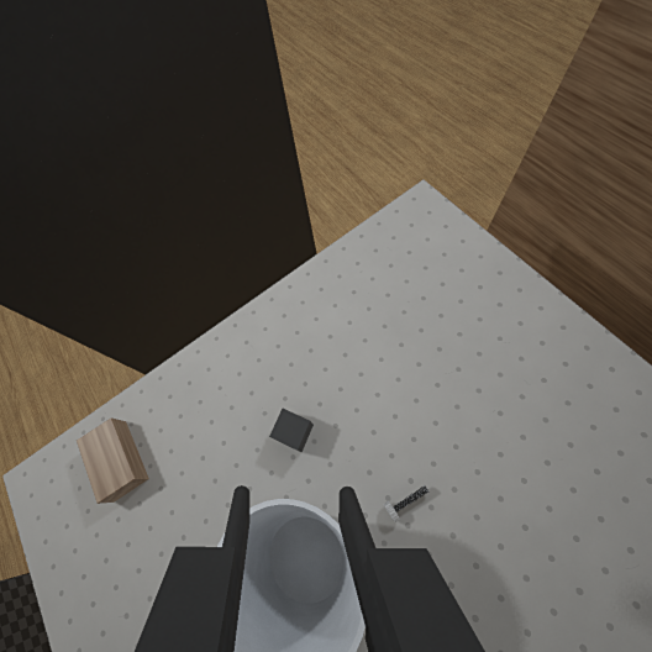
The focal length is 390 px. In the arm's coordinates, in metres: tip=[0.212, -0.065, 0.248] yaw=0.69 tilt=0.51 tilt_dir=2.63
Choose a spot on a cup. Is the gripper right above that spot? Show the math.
Cup: pixel (296, 583)
Going straight down, the gripper lands at: (329, 492)
Error right in the picture: about -0.027 m
Error up in the picture: about -0.062 m
Picture right, in the arm's axes = (cos(yaw), sin(yaw)) = (cos(0.69), sin(0.69)) = (0.771, 0.637)
Picture up, in the arm's axes = (-sin(yaw), cos(yaw)) = (-0.637, 0.771)
Move = error right * picture right + error up * picture up = -0.027 * (0.771, 0.637) + (-0.062) * (-0.637, 0.771) = (0.019, -0.065) m
Goal = tip + move = (0.212, -0.065) + (0.019, -0.065) = (0.231, -0.130) m
Distance to move = sqrt(0.019^2 + (-0.065)^2) = 0.068 m
Lined up (within 0.02 m)? 0.068 >= 0.02, so no
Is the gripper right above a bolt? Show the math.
Bolt: pixel (405, 503)
Going straight down, the gripper lands at: (329, 492)
Error right in the picture: about 0.057 m
Error up in the picture: about -0.007 m
Picture right, in the arm's axes = (cos(yaw), sin(yaw)) = (cos(0.69), sin(0.69)) = (0.771, 0.637)
Picture up, in the arm's axes = (-sin(yaw), cos(yaw)) = (-0.637, 0.771)
Move = error right * picture right + error up * picture up = 0.057 * (0.771, 0.637) + (-0.007) * (-0.637, 0.771) = (0.048, 0.031) m
Goal = tip + move = (0.212, -0.065) + (0.048, 0.031) = (0.260, -0.034) m
Distance to move = sqrt(0.048^2 + 0.031^2) = 0.057 m
Lined up (within 0.02 m)? 0.057 >= 0.02, so no
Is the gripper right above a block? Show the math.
Block: pixel (292, 430)
Going straight down, the gripper lands at: (329, 492)
Error right in the picture: about -0.026 m
Error up in the picture: about 0.046 m
Picture right, in the arm's axes = (cos(yaw), sin(yaw)) = (cos(0.69), sin(0.69)) = (0.771, 0.637)
Picture up, in the arm's axes = (-sin(yaw), cos(yaw)) = (-0.637, 0.771)
Move = error right * picture right + error up * picture up = -0.026 * (0.771, 0.637) + 0.046 * (-0.637, 0.771) = (-0.049, 0.019) m
Goal = tip + move = (0.212, -0.065) + (-0.049, 0.019) = (0.163, -0.046) m
Distance to move = sqrt((-0.049)^2 + 0.019^2) = 0.053 m
Lined up (within 0.02 m)? 0.053 >= 0.02, so no
